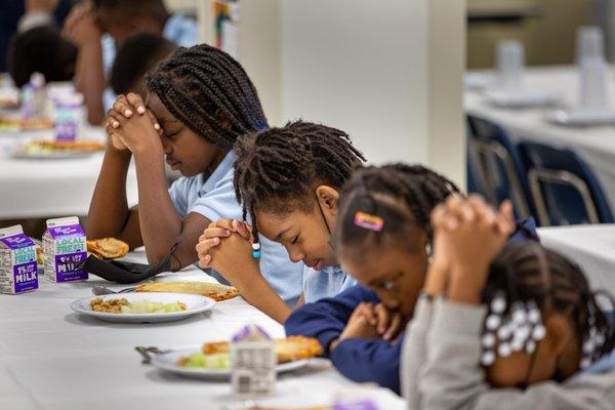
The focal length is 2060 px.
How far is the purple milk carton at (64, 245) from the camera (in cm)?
460.4
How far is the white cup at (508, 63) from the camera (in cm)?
1103.8
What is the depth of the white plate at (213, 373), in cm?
312.4
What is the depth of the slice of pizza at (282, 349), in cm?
324.9
